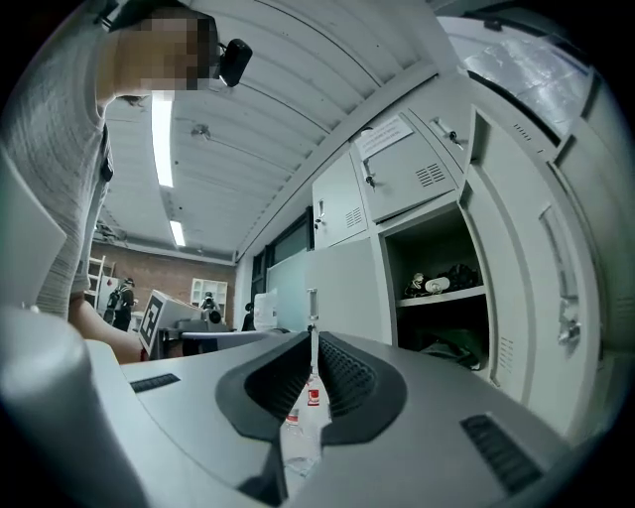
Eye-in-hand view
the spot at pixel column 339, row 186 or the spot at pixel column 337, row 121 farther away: The spot at pixel column 337, row 121
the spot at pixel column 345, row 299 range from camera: 46 cm
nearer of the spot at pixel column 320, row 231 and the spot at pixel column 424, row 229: The spot at pixel column 424, row 229
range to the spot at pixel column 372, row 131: 48 cm
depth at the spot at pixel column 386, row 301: 39 cm
